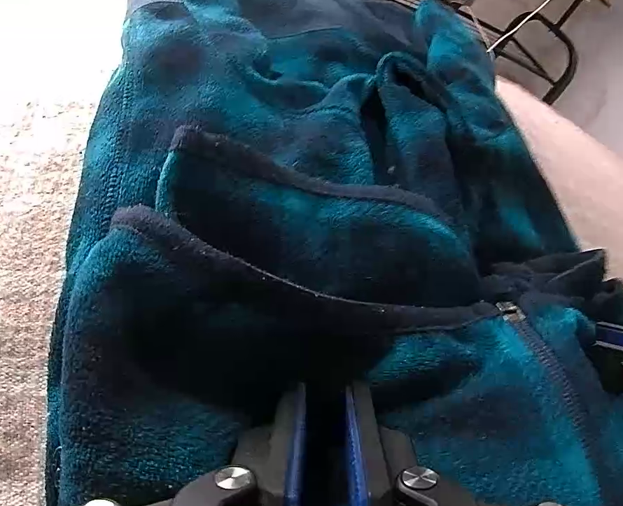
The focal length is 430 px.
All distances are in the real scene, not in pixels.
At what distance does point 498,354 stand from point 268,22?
24.1cm

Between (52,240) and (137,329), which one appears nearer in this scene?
(137,329)

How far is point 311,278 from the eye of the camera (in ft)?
0.41

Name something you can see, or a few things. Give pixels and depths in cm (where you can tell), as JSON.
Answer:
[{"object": "teal fleece jacket", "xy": [316, 179], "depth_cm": 14.4}, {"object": "black metal rack", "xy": [570, 58]}]

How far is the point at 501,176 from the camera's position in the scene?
21.3 cm

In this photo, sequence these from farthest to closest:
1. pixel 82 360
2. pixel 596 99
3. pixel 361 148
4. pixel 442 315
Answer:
1. pixel 596 99
2. pixel 361 148
3. pixel 442 315
4. pixel 82 360

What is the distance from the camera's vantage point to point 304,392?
10.5cm

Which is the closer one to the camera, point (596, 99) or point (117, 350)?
point (117, 350)

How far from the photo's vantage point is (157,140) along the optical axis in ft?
0.47

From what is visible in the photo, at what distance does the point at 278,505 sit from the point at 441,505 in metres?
0.03

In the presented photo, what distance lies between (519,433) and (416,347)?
4.1 cm

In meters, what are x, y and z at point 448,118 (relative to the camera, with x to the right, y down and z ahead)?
(0.071, -0.072, 0.211)

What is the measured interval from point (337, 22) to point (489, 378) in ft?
0.87

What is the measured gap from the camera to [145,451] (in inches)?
3.31

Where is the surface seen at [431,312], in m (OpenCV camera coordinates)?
(0.036, 0.018, 0.124)

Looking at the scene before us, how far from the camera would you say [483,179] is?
0.21 m

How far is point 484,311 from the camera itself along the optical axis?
134mm

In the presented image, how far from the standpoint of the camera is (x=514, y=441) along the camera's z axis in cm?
10.5
